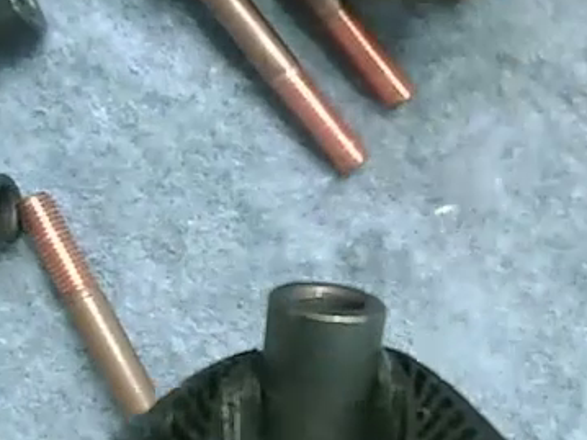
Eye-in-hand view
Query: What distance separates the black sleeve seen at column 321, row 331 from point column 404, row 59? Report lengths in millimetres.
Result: The vector from the black sleeve seen at column 321, row 331 to point column 404, row 59 has a length of 100 mm.
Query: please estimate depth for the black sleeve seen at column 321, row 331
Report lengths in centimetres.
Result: Looking through the camera, the black sleeve seen at column 321, row 331 is about 10.7 cm away.
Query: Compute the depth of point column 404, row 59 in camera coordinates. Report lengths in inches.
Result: Point column 404, row 59 lies at roughly 7.3 in from the camera.
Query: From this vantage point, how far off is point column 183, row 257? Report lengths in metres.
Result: The camera sees point column 183, row 257 at a depth of 0.195 m.
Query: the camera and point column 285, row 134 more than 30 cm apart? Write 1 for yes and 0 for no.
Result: 0
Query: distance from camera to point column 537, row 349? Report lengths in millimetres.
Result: Point column 537, row 349 is at a depth of 190 mm.
